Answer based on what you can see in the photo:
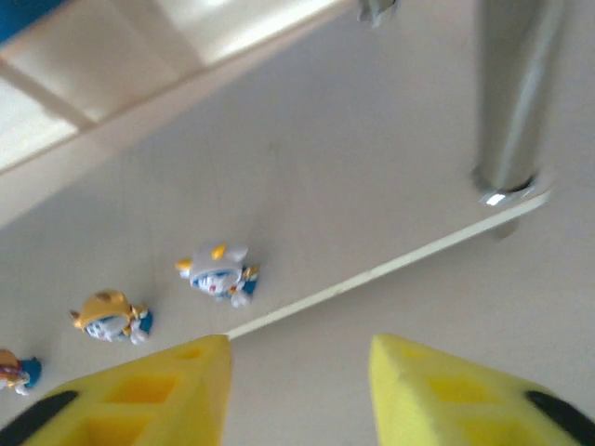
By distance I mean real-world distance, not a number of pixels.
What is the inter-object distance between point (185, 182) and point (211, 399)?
22.3 centimetres

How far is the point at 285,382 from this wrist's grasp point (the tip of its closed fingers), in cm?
18.0

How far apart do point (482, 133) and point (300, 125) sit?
126mm

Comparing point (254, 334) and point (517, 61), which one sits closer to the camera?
point (517, 61)

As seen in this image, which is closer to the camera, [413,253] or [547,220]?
[413,253]

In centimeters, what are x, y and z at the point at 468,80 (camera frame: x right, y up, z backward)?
(10.0, 8.3, -21.1)

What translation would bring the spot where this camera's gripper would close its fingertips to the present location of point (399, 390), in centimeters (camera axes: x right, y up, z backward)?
(1.9, 0.0, 2.2)

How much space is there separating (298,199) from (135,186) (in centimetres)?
15.6

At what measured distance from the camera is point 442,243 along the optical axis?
185mm

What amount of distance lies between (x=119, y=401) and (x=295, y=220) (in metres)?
0.17

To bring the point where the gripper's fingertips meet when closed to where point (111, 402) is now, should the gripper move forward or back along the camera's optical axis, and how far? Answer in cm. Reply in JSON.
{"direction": "back", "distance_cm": 3.1}

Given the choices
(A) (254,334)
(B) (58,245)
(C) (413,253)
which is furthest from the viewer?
(B) (58,245)

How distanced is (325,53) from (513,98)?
0.582 ft

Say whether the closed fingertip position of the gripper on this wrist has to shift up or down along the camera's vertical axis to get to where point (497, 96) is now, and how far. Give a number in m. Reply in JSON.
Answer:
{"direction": "up", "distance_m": 0.079}

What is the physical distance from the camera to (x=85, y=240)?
12.01 inches

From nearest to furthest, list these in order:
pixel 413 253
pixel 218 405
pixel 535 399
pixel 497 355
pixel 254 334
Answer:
1. pixel 535 399
2. pixel 218 405
3. pixel 413 253
4. pixel 497 355
5. pixel 254 334

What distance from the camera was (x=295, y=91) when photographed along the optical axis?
0.27m

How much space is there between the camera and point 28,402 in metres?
0.26

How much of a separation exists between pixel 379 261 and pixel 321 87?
136 mm

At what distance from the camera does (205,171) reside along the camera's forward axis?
0.28 meters

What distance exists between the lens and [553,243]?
220mm

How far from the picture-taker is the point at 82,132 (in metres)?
0.50

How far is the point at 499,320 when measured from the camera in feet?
0.71

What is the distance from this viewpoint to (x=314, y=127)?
9.73 inches

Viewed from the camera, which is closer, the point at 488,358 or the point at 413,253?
the point at 413,253

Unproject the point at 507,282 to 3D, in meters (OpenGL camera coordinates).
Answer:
(0.130, -0.037, -0.222)

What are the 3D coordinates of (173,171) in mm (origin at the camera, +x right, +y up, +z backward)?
(-98, 41, -291)
